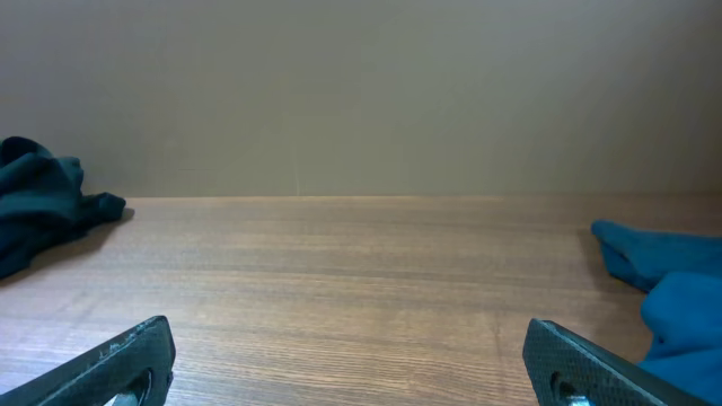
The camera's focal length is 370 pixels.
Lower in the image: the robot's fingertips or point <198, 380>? Point <198, 380>
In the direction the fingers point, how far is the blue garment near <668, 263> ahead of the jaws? 21cm
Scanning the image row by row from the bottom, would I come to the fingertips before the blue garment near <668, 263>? Yep
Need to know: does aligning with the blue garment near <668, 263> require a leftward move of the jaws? Nope
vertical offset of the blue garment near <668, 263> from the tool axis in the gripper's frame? 12cm down
